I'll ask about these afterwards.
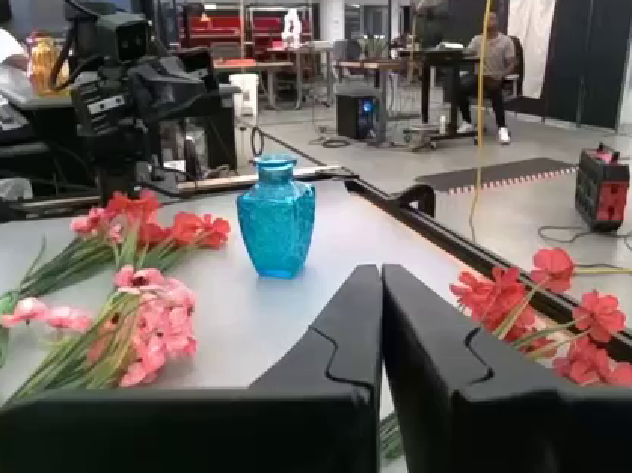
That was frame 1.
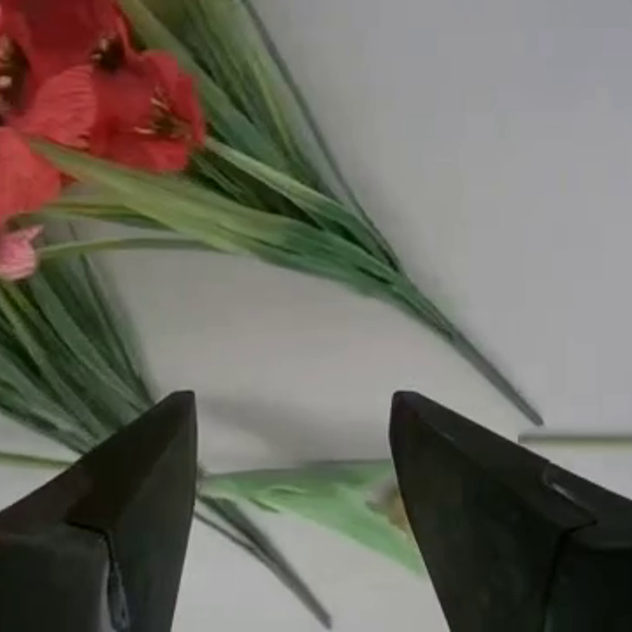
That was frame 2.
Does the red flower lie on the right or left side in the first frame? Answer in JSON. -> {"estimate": "right"}
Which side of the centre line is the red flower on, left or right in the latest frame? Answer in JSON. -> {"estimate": "left"}
